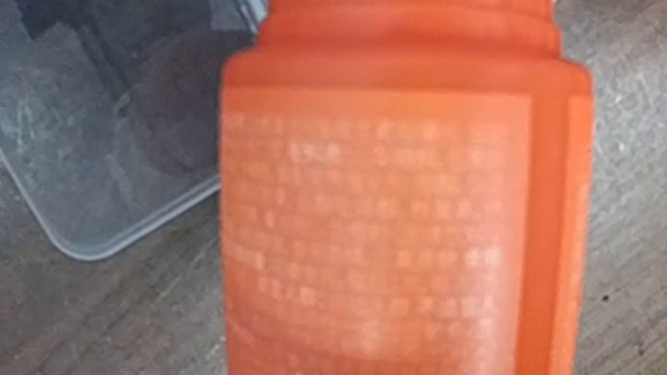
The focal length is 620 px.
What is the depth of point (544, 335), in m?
0.070
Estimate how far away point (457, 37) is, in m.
0.069
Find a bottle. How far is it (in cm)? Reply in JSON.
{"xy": [409, 113], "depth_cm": 6.4}
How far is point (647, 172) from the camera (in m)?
0.180
